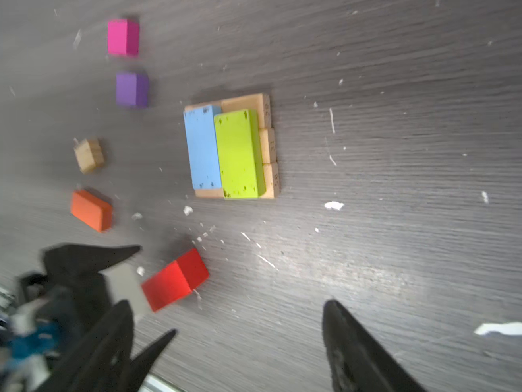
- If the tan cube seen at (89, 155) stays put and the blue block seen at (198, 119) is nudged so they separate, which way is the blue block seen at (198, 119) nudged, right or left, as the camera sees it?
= right
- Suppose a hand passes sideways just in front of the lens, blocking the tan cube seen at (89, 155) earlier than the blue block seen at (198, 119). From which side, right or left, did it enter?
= left
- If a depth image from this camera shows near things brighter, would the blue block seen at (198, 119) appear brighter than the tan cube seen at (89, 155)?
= yes
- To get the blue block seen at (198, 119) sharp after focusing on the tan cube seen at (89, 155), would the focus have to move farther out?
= no
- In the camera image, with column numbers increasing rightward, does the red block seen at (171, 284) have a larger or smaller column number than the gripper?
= smaller
